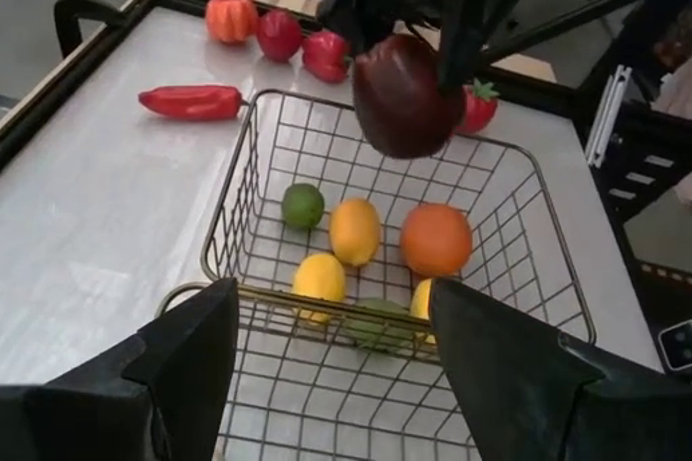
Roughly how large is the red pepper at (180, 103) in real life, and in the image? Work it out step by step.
Physical size ≈ 12.4 cm
Opposite edges: (139, 103), (241, 103)
Size in pixels = 241 − 139 = 102 px
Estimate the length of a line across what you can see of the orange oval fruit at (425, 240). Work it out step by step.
Physical size ≈ 6.8 cm
Opposite edges: (400, 240), (471, 240)
Size in pixels = 471 − 400 = 71 px
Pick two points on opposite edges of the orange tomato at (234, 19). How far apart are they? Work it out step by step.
Physical size ≈ 7.8 cm
Opposite edges: (205, 19), (257, 19)
Size in pixels = 257 − 205 = 52 px
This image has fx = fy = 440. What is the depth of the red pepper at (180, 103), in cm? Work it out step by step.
Depth = focal length × physical size / size in pixels = 440 × 12.4 / 102 = 53.5 cm
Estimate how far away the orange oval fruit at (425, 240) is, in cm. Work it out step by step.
Depth = focal length × physical size / size in pixels = 440 × 6.8 / 71 = 42.1 cm
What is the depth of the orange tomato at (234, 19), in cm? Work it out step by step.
Depth = focal length × physical size / size in pixels = 440 × 7.8 / 52 = 66.0 cm
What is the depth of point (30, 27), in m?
2.05
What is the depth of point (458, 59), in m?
0.25
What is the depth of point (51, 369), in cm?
34.4
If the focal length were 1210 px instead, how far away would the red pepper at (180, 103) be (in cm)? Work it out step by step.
Depth = focal length × physical size / size in pixels = 1210 × 12.4 / 102 = 147.1 cm
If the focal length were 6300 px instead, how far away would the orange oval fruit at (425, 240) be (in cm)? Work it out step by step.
Depth = focal length × physical size / size in pixels = 6300 × 6.8 / 71 = 603.4 cm
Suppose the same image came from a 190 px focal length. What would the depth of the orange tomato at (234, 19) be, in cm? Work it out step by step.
Depth = focal length × physical size / size in pixels = 190 × 7.8 / 52 = 28.5 cm
